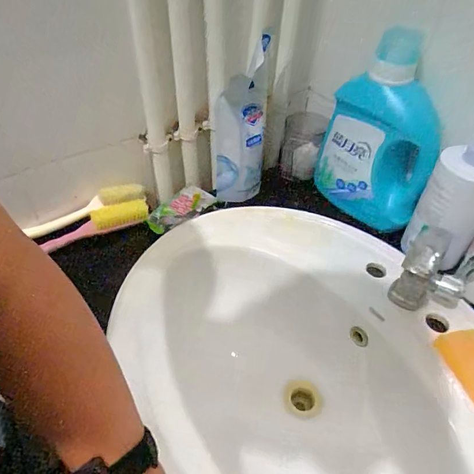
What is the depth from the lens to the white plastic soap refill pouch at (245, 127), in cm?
65.0
